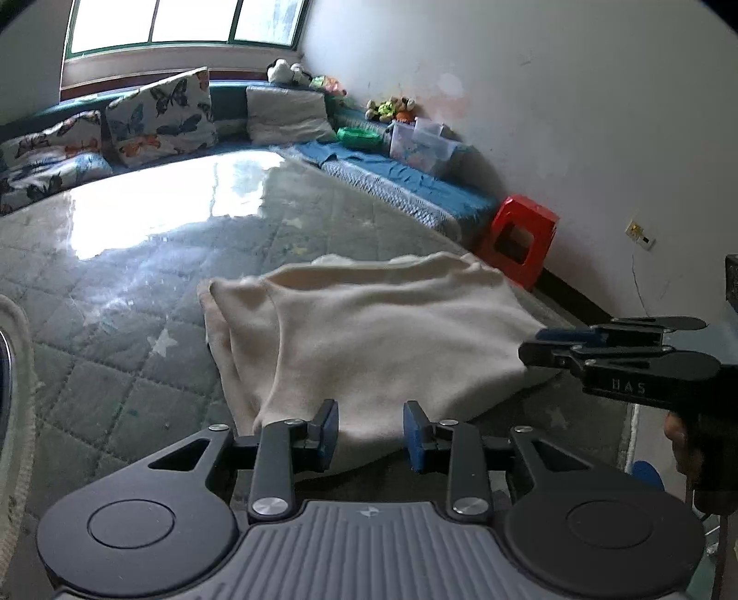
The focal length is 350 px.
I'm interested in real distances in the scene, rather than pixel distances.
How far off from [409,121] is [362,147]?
37.2 cm

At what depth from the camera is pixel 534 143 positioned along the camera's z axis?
1557 mm

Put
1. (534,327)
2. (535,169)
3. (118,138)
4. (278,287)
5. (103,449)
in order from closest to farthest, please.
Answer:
(103,449) → (278,287) → (534,327) → (118,138) → (535,169)

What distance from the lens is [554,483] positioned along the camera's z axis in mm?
63

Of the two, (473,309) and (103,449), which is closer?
(103,449)

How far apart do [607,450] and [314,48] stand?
3.261m

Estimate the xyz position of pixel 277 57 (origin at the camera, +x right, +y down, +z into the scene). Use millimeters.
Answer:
(-808, -2299, 2185)

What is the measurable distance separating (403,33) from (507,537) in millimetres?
2649

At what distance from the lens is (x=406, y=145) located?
5.956 feet

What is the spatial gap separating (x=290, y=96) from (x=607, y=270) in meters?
2.179

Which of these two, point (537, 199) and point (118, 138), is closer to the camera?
point (118, 138)

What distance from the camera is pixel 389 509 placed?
0.065 metres

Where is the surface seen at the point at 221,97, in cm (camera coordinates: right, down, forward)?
(-88.7, -134.3, 154.4)

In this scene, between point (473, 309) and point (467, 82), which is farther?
point (467, 82)

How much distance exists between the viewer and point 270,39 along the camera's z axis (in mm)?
2098

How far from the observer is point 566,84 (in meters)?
1.275

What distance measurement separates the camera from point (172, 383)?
177mm

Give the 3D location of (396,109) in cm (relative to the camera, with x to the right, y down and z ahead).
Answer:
(16.6, -140.9, 191.4)

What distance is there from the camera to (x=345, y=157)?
5.642 feet

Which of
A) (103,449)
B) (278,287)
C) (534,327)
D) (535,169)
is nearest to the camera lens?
(103,449)

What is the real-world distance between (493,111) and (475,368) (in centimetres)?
200.4

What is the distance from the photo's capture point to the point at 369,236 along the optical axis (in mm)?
378

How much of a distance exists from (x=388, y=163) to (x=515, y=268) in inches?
36.23
